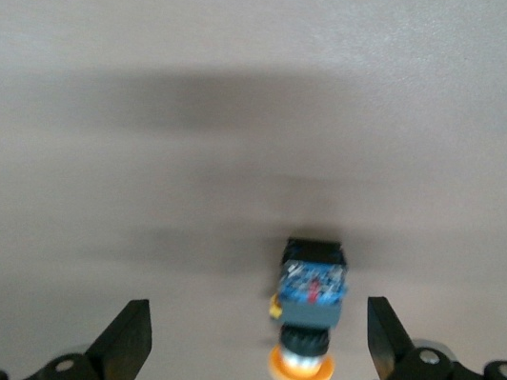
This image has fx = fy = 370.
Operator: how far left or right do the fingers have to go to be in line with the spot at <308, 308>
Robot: right: 2.4 cm
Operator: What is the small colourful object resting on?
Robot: It appears to be on a plain grey surface.
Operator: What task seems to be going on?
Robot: Possibly picking up a small toy figure
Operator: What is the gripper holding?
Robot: Nothing; its jaws are open
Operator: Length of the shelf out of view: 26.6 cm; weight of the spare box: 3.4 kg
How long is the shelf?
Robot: 26.6 cm
